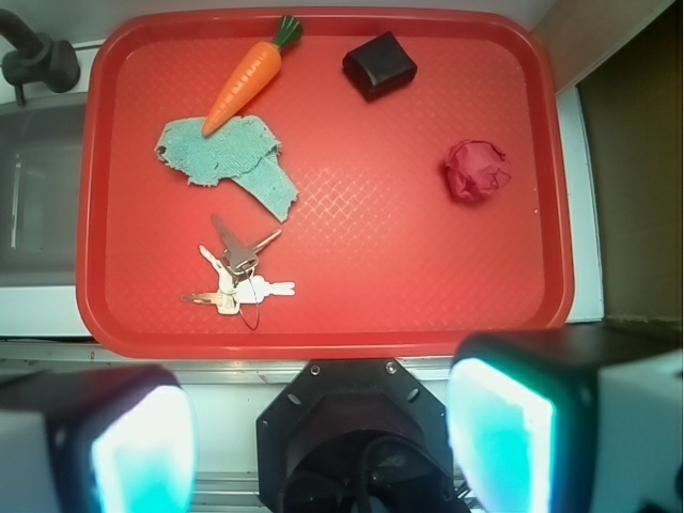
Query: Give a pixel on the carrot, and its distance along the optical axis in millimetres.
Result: (248,78), 288 millimeters
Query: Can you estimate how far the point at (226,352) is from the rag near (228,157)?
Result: 159 millimeters
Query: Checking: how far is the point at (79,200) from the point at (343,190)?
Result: 220 millimeters
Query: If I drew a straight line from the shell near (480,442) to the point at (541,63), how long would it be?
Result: I can't see the shell here.
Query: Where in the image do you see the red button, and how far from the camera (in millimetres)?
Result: This photo doesn't show any red button.
